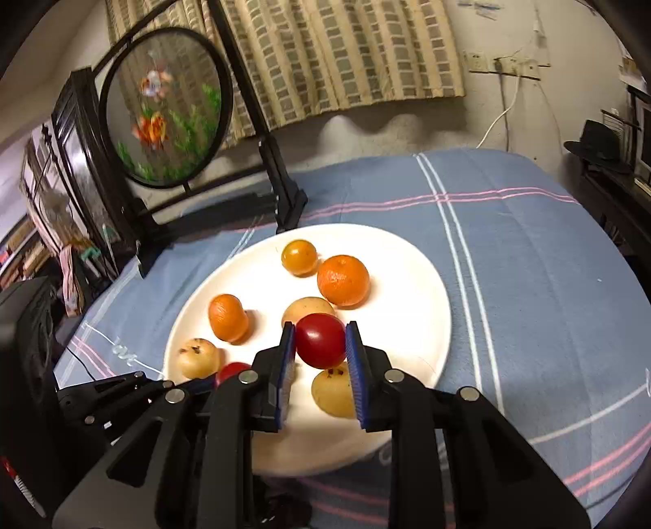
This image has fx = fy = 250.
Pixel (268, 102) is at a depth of 703 millimeters.
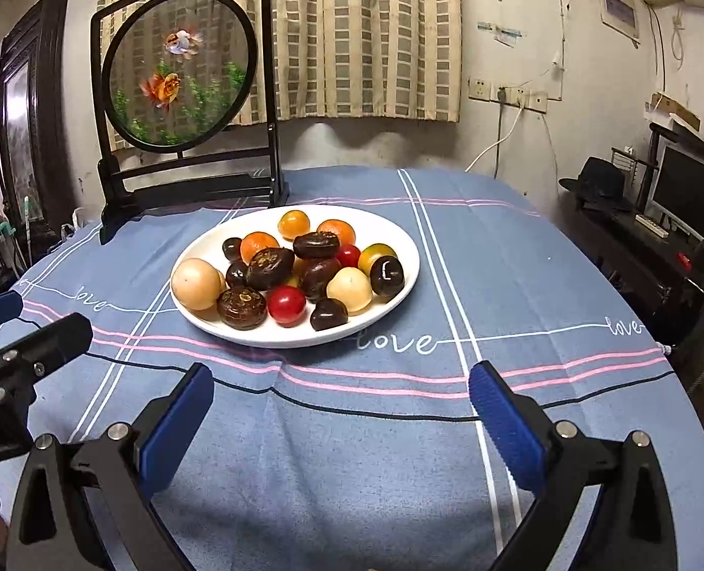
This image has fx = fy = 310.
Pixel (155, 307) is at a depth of 285 millimeters.
